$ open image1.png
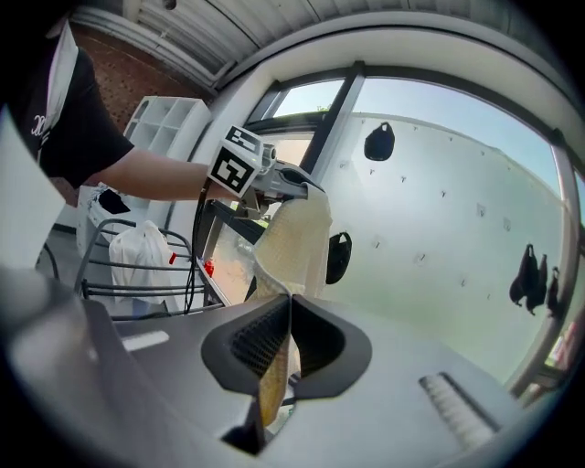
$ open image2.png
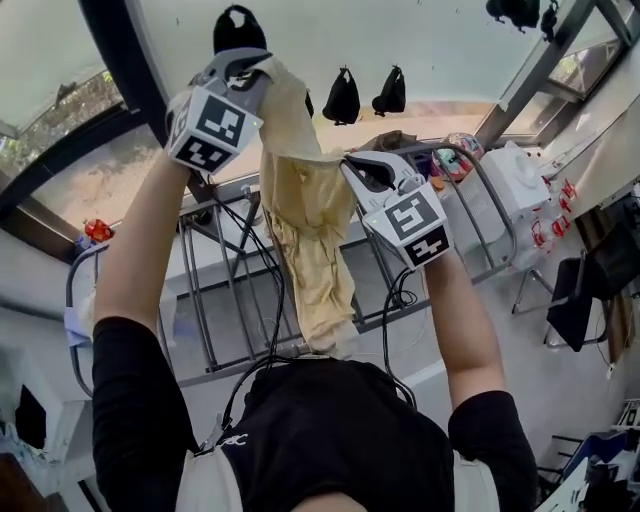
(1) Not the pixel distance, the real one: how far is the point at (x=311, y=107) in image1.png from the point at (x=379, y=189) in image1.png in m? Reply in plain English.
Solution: distance from the point at (x=311, y=107) in image1.png to the point at (x=379, y=189) in image1.png is roughly 0.896 metres
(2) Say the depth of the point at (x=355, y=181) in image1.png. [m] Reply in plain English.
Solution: The point at (x=355, y=181) in image1.png appears at a camera distance of 0.617 metres.
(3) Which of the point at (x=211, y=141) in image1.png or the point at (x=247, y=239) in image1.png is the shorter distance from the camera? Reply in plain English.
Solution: Comparing the point at (x=211, y=141) in image1.png and the point at (x=247, y=239) in image1.png, the smaller distance from the camera belongs to the point at (x=247, y=239) in image1.png.
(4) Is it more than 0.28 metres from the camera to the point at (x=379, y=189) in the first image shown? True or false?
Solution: True
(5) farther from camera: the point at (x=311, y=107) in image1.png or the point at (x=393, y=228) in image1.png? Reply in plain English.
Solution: Comparing how far the point at (x=311, y=107) in image1.png and the point at (x=393, y=228) in image1.png are from the camera, the farther is the point at (x=311, y=107) in image1.png.
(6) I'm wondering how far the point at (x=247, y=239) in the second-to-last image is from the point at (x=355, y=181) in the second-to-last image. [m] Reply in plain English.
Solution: Between the point at (x=355, y=181) in the second-to-last image and the point at (x=247, y=239) in the second-to-last image, the distance is 0.693 metres.
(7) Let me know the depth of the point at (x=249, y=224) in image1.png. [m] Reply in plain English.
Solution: Looking through the camera, the point at (x=249, y=224) in image1.png is about 0.843 metres away.
